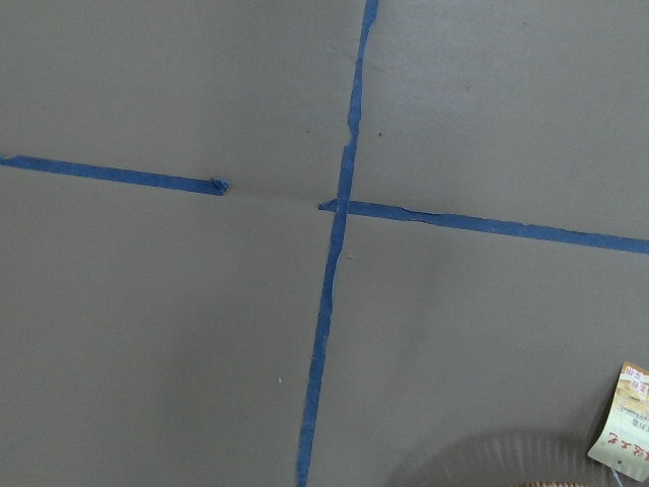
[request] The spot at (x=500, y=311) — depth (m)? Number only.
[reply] 0.340
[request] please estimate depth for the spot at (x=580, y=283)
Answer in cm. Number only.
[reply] 33.9
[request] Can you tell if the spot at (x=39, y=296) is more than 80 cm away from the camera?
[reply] No
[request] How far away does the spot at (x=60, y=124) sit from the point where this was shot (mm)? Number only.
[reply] 365
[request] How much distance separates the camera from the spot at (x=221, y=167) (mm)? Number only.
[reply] 357
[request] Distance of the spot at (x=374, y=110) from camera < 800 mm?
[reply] Yes
